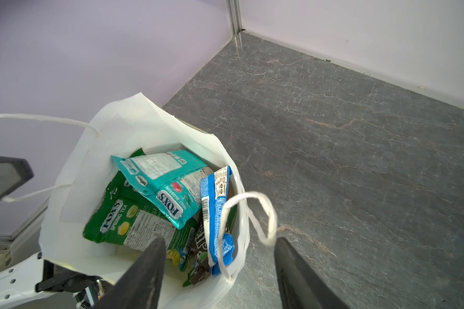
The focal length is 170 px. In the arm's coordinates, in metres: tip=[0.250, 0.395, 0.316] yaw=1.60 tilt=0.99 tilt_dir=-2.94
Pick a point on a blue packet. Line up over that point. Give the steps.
Blue packet: pixel (214, 204)
Spot straight below the gripper: (240, 251)
Gap right in the picture ≈ -0.032 m
Gap up in the picture ≈ 0.047 m
Picture right, in the arm's axes = (cos(yaw), sin(yaw)) = (cos(1.60), sin(1.60)) = (-0.029, 1.000)
Picture up, in the arm's axes = (-sin(yaw), cos(yaw)) = (-1.000, -0.029)
Move = gap right × picture right + gap up × picture up = -0.032 × (-0.029, 1.000) + 0.047 × (-1.000, -0.029) = (-0.046, -0.033) m
Target = tip + move = (0.250, 0.395) + (-0.046, -0.033) = (0.204, 0.362) m
Distance to move = √((-0.046)² + (-0.033)²) = 0.057 m
Lined up already (within 0.02 m)? 0.057 ≥ 0.02, so no
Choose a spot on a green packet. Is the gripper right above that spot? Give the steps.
Green packet: pixel (119, 219)
Spot straight below the gripper: (240, 251)
Gap right in the picture ≈ -0.166 m
Gap up in the picture ≈ 0.034 m
Picture right, in the arm's axes = (cos(yaw), sin(yaw)) = (cos(1.60), sin(1.60)) = (-0.029, 1.000)
Picture up, in the arm's axes = (-sin(yaw), cos(yaw)) = (-1.000, -0.029)
Move = gap right × picture right + gap up × picture up = -0.166 × (-0.029, 1.000) + 0.034 × (-1.000, -0.029) = (-0.029, -0.167) m
Target = tip + move = (0.250, 0.395) + (-0.029, -0.167) = (0.221, 0.228) m
Distance to move = √((-0.029)² + (-0.167)²) = 0.169 m
Lined up (within 0.02 m)? 0.169 ≥ 0.02, so no
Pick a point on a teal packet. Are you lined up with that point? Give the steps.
Teal packet: pixel (161, 177)
Spot straight below the gripper: (240, 251)
Gap right in the picture ≈ -0.102 m
Gap up in the picture ≈ 0.080 m
Picture right, in the arm's axes = (cos(yaw), sin(yaw)) = (cos(1.60), sin(1.60)) = (-0.029, 1.000)
Picture up, in the arm's axes = (-sin(yaw), cos(yaw)) = (-1.000, -0.029)
Move = gap right × picture right + gap up × picture up = -0.102 × (-0.029, 1.000) + 0.080 × (-1.000, -0.029) = (-0.077, -0.104) m
Target = tip + move = (0.250, 0.395) + (-0.077, -0.104) = (0.173, 0.291) m
Distance to move = √((-0.077)² + (-0.104)²) = 0.129 m
Lined up (within 0.02 m)? 0.129 ≥ 0.02, so no
